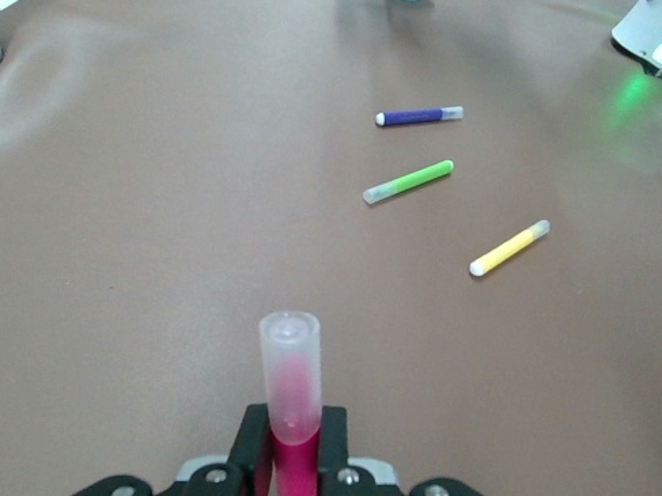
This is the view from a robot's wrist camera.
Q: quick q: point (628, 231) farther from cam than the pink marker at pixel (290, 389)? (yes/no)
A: Yes.
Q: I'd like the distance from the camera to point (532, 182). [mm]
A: 656 millimetres.
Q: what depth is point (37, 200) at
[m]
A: 0.476 metres.
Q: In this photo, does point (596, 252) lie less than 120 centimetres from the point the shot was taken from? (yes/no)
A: Yes.
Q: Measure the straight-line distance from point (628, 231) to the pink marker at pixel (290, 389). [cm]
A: 61.3 centimetres.
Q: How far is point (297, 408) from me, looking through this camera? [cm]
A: 14.4 centimetres.
